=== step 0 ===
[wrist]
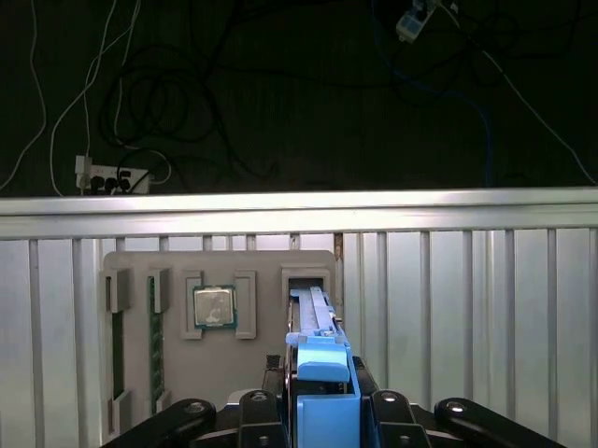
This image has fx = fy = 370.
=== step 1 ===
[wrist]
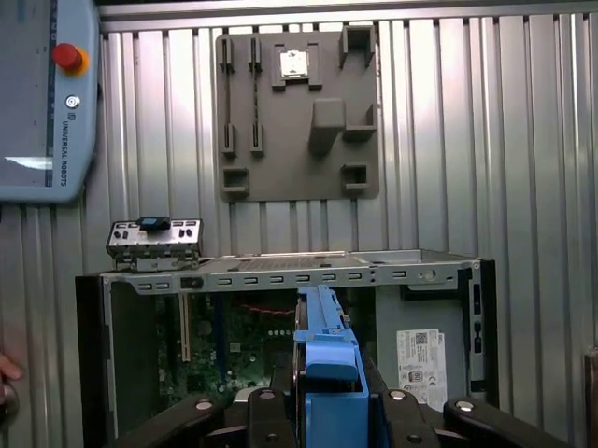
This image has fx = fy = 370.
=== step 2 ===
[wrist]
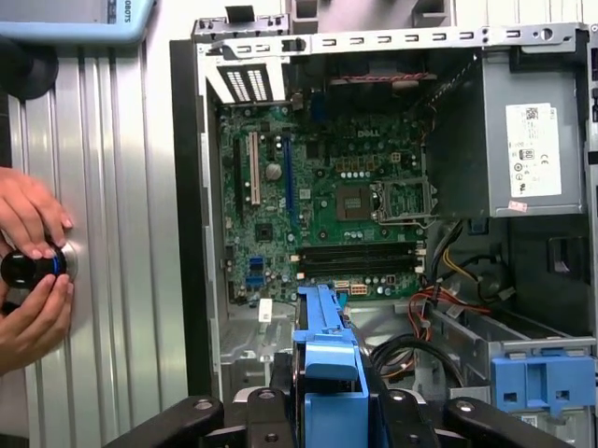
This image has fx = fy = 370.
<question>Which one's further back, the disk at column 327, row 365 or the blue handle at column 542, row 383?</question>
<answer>the blue handle</answer>
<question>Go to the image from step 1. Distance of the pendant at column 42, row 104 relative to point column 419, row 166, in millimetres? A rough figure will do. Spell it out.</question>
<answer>four hundred eighty-five millimetres</answer>
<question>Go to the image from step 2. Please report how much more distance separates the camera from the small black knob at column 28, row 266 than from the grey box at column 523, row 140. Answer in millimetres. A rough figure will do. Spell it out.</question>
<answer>one hundred fourteen millimetres</answer>
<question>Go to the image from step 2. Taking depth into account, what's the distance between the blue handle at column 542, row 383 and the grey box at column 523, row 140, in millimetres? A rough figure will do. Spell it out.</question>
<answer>two hundred two millimetres</answer>
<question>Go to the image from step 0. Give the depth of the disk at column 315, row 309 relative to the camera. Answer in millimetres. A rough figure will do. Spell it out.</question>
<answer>one hundred ninety-three millimetres</answer>
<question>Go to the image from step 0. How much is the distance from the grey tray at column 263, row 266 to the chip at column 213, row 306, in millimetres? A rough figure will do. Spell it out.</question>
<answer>fifty-five millimetres</answer>
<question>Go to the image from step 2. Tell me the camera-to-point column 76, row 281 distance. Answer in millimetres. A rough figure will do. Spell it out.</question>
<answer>four hundred seventy-three millimetres</answer>
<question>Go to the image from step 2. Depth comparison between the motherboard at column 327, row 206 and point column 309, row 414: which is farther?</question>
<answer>the motherboard at column 327, row 206</answer>
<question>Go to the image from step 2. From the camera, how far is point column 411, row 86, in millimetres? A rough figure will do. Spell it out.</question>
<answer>three hundred forty-four millimetres</answer>
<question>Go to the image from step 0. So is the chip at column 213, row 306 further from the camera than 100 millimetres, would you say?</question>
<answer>yes</answer>
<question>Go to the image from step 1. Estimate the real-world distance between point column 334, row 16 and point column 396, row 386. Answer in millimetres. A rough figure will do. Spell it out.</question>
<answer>four hundred fifty-two millimetres</answer>
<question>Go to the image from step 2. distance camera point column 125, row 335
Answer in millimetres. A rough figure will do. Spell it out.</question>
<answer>four hundred seventy-four millimetres</answer>
